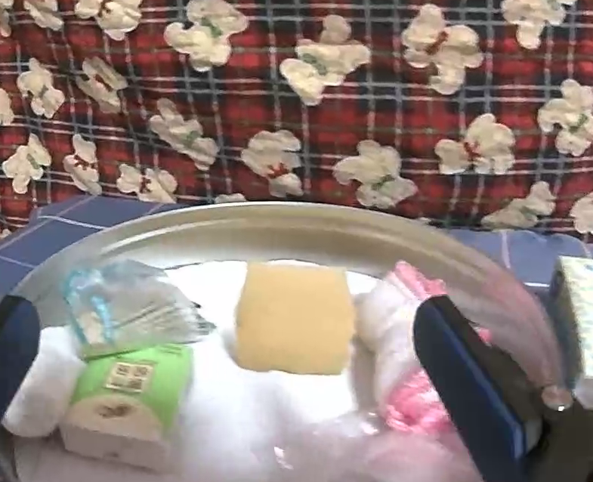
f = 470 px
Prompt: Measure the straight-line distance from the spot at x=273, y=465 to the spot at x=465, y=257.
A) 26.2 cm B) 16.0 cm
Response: B

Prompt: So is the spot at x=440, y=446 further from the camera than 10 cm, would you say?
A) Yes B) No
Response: A

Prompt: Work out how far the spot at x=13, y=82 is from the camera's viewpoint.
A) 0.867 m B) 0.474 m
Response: B

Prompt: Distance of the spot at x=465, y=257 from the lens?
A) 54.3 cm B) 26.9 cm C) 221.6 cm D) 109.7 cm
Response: B

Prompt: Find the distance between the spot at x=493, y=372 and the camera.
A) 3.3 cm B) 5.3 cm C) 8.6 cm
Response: C

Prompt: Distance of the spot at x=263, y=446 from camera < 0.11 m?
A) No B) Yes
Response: A

